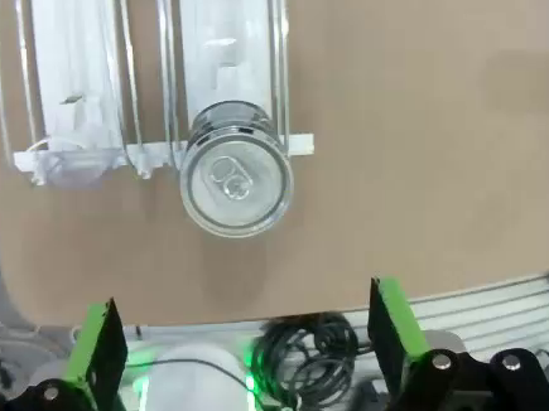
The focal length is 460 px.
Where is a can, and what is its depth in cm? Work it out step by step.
Pixel: (236, 178)
Opposite edges: (181, 169), (290, 169)
Apparent span = 290 - 181 = 109 px
True span ~ 5.3 cm
Distance = focal length * true span / apparent span = 460 * 5.3 / 109 = 22.4 cm
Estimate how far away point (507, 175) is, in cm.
37.7
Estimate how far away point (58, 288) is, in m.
0.407
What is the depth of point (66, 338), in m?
1.459
